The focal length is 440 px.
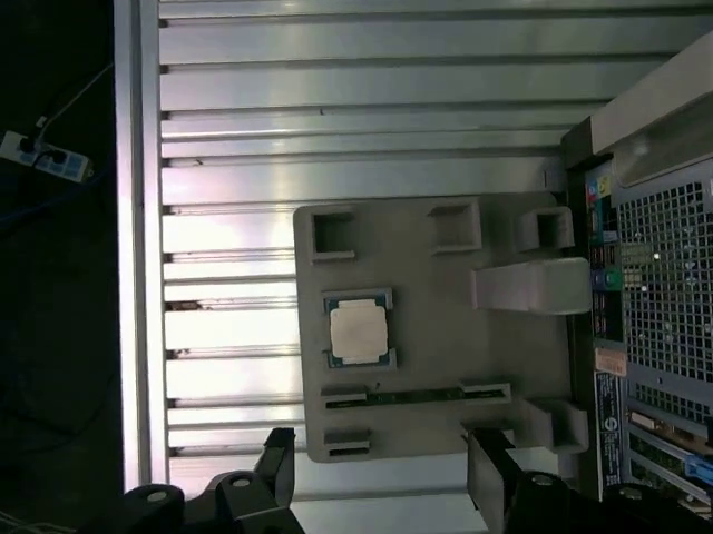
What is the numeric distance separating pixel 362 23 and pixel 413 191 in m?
0.151

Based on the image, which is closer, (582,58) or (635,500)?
(635,500)

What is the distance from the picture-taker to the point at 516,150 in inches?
14.59

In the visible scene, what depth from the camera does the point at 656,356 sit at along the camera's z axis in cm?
27.6

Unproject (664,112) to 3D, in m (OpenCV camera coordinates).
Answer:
(0.171, -0.089, 0.241)

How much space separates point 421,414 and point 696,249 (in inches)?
8.57

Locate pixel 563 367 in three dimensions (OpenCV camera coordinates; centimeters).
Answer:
(17.0, 7.7, 35.9)

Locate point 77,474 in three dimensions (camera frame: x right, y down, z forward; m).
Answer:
(-0.736, 0.535, 1.158)

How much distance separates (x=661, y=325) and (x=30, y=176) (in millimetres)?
1421

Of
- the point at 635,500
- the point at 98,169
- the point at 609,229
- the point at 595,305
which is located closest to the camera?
the point at 635,500

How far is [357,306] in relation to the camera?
34.3 centimetres

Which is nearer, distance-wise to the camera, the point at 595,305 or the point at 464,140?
the point at 595,305

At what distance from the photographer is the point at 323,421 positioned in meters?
0.353

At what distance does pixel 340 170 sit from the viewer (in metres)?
0.366

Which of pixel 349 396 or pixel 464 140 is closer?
pixel 349 396

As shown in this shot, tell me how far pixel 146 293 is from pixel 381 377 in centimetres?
20.4

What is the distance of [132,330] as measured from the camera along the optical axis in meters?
0.358

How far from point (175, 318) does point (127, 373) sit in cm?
5.8

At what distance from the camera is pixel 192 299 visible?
1.191 feet

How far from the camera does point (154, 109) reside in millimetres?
365

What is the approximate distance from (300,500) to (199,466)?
86 mm

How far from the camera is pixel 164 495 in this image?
99 mm

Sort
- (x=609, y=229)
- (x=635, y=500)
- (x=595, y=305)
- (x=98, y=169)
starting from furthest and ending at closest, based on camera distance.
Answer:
(x=98, y=169), (x=595, y=305), (x=609, y=229), (x=635, y=500)
